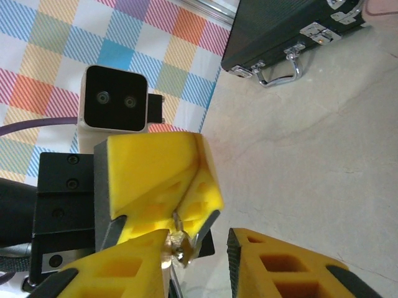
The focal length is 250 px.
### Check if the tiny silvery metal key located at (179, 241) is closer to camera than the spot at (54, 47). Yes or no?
Yes.

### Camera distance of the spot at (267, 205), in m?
About 0.334 meters from the camera.

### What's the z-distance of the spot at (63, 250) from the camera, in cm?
Depth: 12.6 centimeters.

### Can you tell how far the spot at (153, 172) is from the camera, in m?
It's roughly 0.087 meters from the lens.

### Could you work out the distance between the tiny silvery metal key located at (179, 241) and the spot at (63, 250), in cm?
My estimate is 7.4 centimeters.

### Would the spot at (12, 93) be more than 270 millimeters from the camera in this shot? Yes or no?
Yes.

